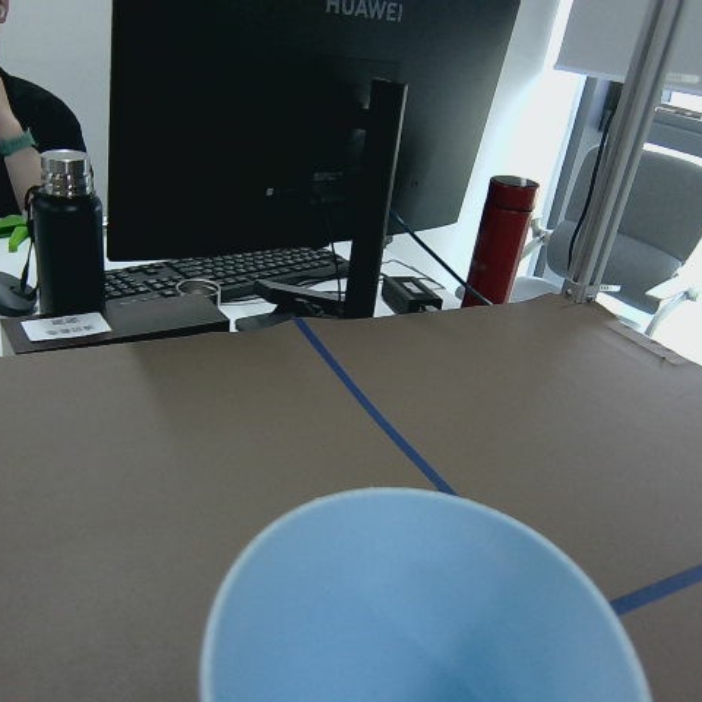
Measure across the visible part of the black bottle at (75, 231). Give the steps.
Real size: about 6.6 cm
Edges: (34, 233), (101, 230)
Size in the image = sqrt((101 - 34)^2 + (233 - 230)^2) = 67 px
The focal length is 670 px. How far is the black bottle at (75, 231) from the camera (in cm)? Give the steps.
Distance = focal length * real size / size in the image = 670 * 6.6 / 67 = 66.0 cm
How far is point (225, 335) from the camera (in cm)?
64.6
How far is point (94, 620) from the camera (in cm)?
33.9
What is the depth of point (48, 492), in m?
0.42
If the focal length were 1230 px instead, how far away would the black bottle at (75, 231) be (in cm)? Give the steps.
Distance = focal length * real size / size in the image = 1230 * 6.6 / 67 = 121.2 cm
